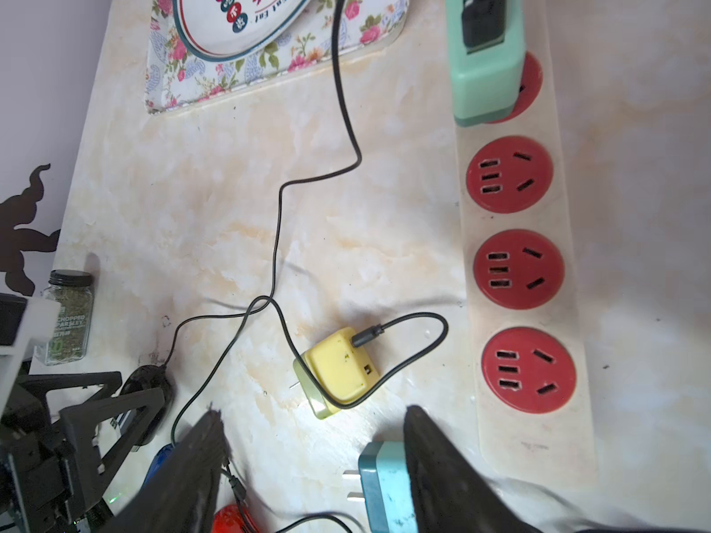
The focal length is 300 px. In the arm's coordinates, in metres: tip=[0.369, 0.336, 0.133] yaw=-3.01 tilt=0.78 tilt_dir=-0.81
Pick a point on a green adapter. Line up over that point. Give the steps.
Green adapter: at (483, 69)
Going straight down, the gripper lands at: (398, 368)
Error right in the image ≈ 0.053 m
Error up in the image ≈ 0.120 m
Image right, in the arm's axes = (cos(yaw), sin(yaw)) = (cos(-3.01), sin(-3.01)) = (-0.991, -0.131)
Image up, in the arm's axes = (-sin(yaw), cos(yaw)) = (0.131, -0.991)
Move = error right × image right + error up × image up = 0.053 × (-0.991, -0.131) + 0.120 × (0.131, -0.991) = (-0.037, -0.126) m
Target = tip + move = (0.369, 0.336) + (-0.037, -0.126) = (0.332, 0.210) m
Distance to move = √((-0.037)² + (-0.126)²) = 0.131 m
Lined up to begin with (within 0.02 m)? 0.131 ≥ 0.02, so no
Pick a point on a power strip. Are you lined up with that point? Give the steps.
Power strip: at (562, 222)
Going straight down, the gripper lands at: (398, 368)
Error right in the image ≈ 0.082 m
Error up in the image ≈ 0.073 m
Image right, in the arm's axes = (cos(yaw), sin(yaw)) = (cos(-3.01), sin(-3.01)) = (-0.991, -0.131)
Image up, in the arm's axes = (-sin(yaw), cos(yaw)) = (0.131, -0.991)
Move = error right × image right + error up × image up = 0.082 × (-0.991, -0.131) + 0.073 × (0.131, -0.991) = (-0.072, -0.083) m
Target = tip + move = (0.369, 0.336) + (-0.072, -0.083) = (0.297, 0.253) m
Distance to move = √((-0.072)² + (-0.083)²) = 0.110 m
Lined up (within 0.02 m)? 0.110 ≥ 0.02, so no
